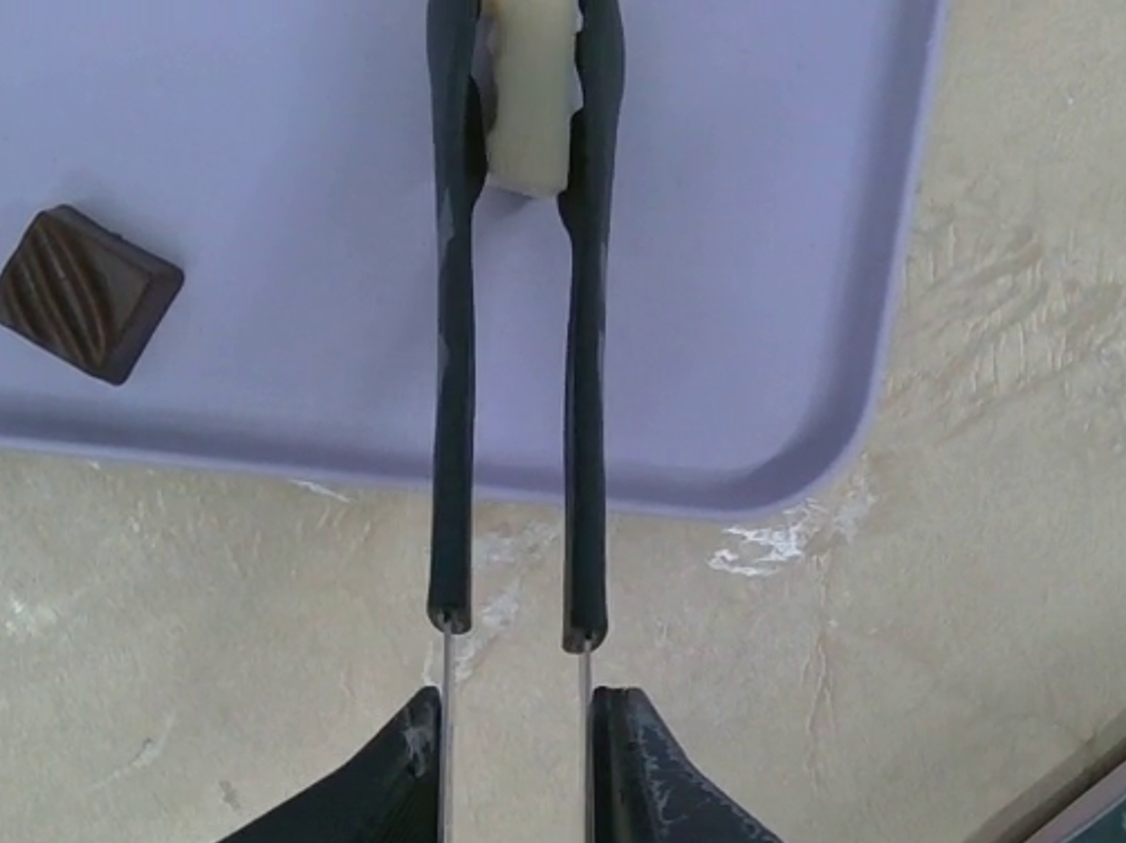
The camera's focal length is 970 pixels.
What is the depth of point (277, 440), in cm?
20.6
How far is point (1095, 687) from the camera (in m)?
0.27
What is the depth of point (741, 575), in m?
0.24
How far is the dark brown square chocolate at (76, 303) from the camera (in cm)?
18.4
